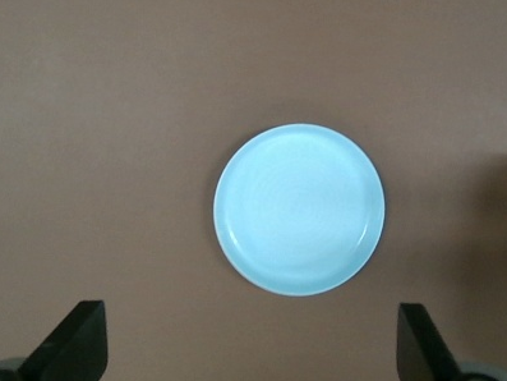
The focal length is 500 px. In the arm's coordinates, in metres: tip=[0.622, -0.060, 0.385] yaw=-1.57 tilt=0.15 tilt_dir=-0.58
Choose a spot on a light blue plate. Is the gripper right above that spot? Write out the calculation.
Light blue plate: at (299, 192)
Going straight down, the gripper lands at: (246, 213)
Gap right in the image ≈ 0.059 m
Gap up in the image ≈ 0.021 m
Image right, in the arm's axes = (cos(yaw), sin(yaw)) = (cos(-1.57), sin(-1.57)) = (0.001, -1.000)
Image up, in the arm's axes = (-sin(yaw), cos(yaw)) = (1.000, 0.001)
Move = gap right × image right + gap up × image up = 0.059 × (0.001, -1.000) + 0.021 × (1.000, 0.001) = (0.021, -0.059) m
Goal = tip + move = (0.622, -0.060) + (0.021, -0.059) = (0.643, -0.119) m
Length of the move = √(0.021² + (-0.059)²) = 0.063 m
Lined up (within 0.02 m)? 0.063 ≥ 0.02, so no
